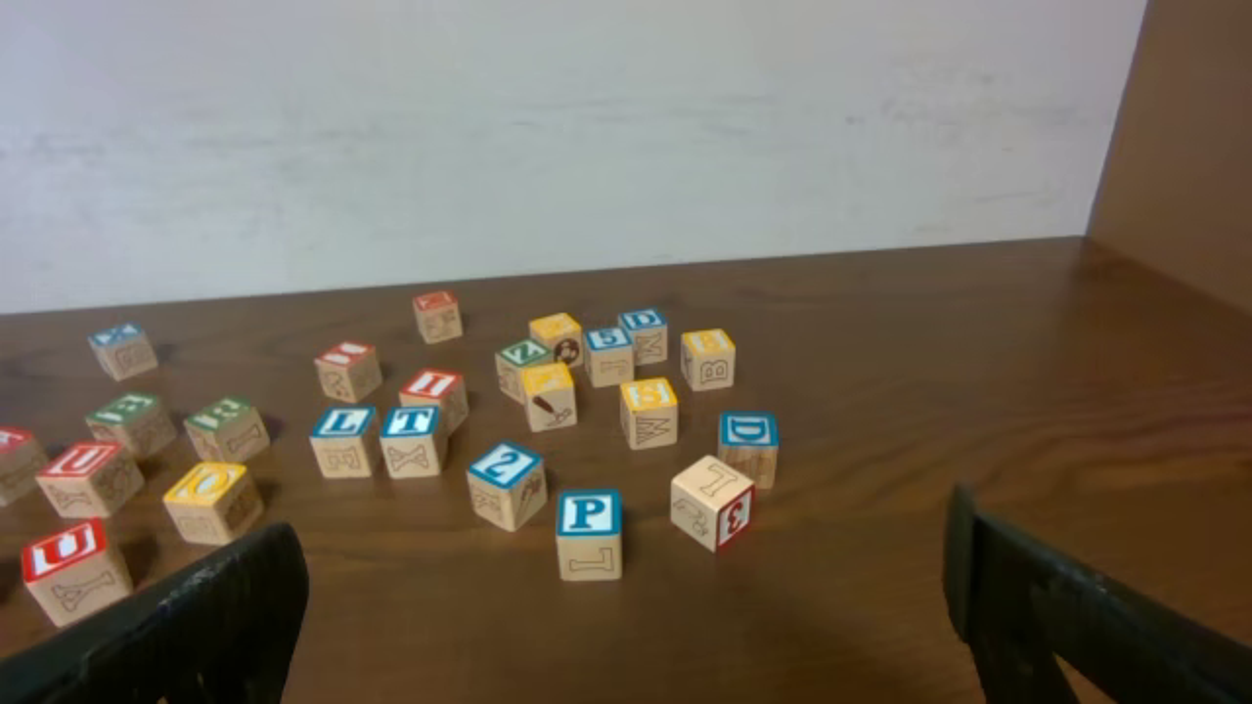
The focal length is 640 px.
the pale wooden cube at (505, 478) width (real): 4.4 cm
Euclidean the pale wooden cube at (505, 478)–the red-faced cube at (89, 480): 22.6 cm
